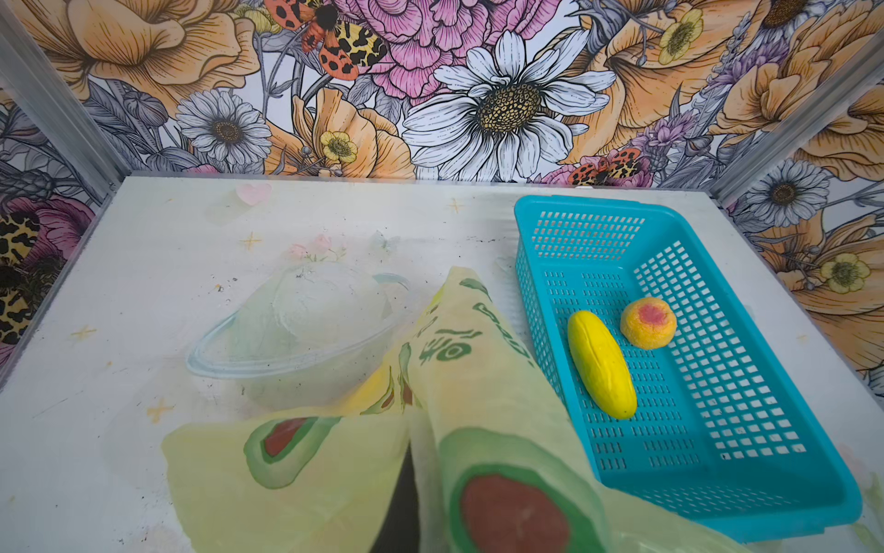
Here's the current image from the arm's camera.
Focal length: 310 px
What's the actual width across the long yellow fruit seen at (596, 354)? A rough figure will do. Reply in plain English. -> The long yellow fruit seen at (596, 354) is roughly 5 centimetres across.
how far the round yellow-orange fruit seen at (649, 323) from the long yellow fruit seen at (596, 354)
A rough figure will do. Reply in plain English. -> The actual distance between the round yellow-orange fruit seen at (649, 323) and the long yellow fruit seen at (596, 354) is close to 9 centimetres.
